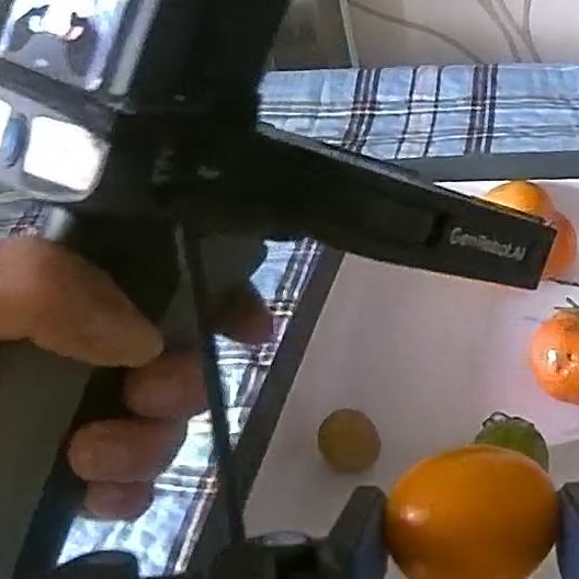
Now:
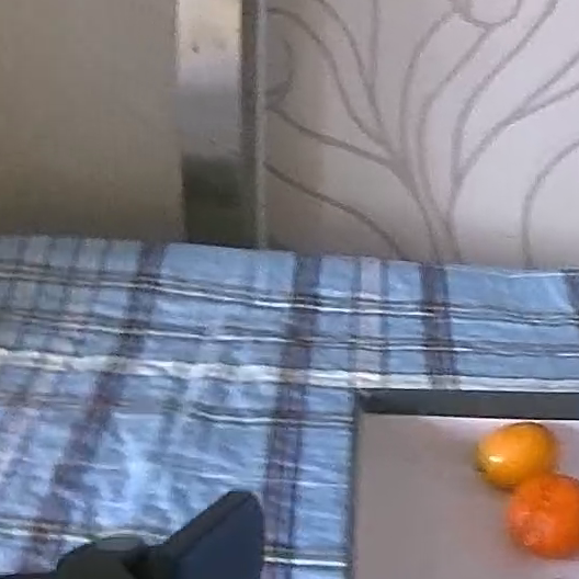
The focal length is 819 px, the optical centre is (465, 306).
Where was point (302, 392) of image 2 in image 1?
hidden
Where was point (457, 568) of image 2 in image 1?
[435, 310]
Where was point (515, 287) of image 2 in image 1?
[565, 78]
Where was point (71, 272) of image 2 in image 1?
hidden
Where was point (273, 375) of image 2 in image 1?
hidden
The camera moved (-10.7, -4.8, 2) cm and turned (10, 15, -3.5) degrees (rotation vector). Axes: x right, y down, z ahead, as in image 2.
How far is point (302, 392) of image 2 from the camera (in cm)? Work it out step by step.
In image 1: hidden, so can't triangulate
Depth by eye ≈ 44.2 cm
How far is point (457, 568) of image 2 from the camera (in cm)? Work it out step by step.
In image 1: (435, 310)
Lens distortion: too large to triangulate
Depth by eye ≈ 32.9 cm
